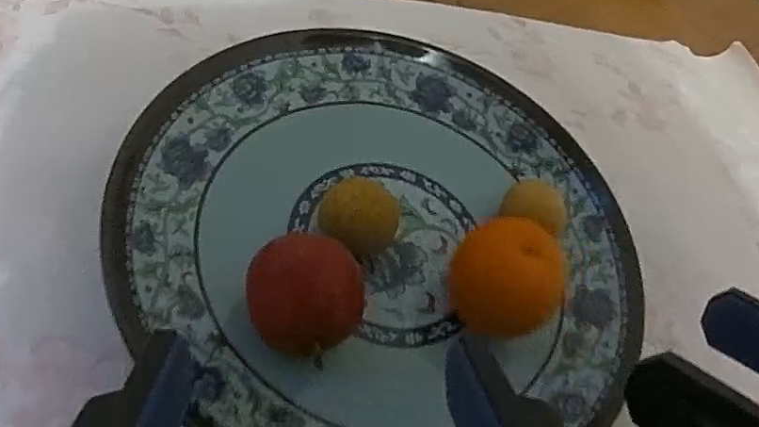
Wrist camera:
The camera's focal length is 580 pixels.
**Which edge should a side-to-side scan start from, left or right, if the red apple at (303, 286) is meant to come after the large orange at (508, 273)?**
right

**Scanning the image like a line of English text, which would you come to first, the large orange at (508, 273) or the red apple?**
the red apple

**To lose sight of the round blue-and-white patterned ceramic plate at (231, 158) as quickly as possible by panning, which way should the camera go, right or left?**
right

